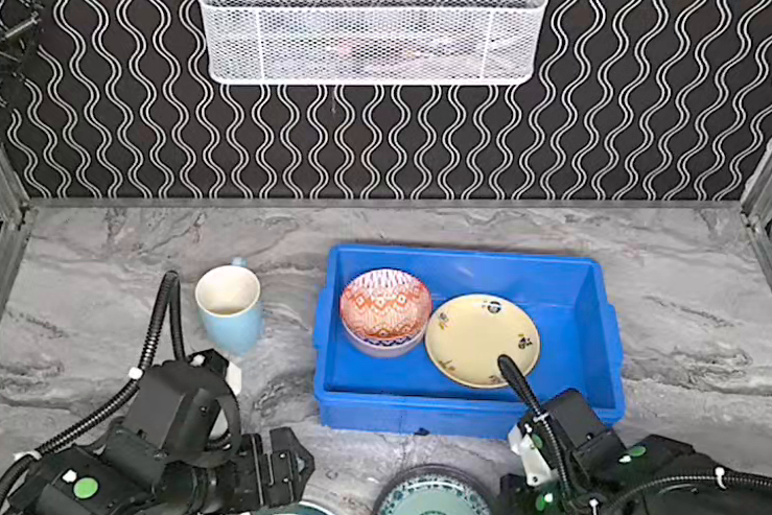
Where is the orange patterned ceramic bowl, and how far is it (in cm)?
(380, 306), 104.6 cm
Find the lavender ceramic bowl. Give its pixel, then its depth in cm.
(372, 348), 97.8 cm
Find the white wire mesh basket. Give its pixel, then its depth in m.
(366, 4), 0.605 m
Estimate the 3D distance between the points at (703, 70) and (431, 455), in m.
0.656
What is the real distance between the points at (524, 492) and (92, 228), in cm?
76.3
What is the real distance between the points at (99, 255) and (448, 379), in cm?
55.1
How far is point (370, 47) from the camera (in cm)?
97.5
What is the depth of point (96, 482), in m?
0.532
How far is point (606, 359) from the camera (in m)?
0.940
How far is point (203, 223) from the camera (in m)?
1.204
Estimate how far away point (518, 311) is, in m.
1.066
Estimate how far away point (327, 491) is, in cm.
92.8
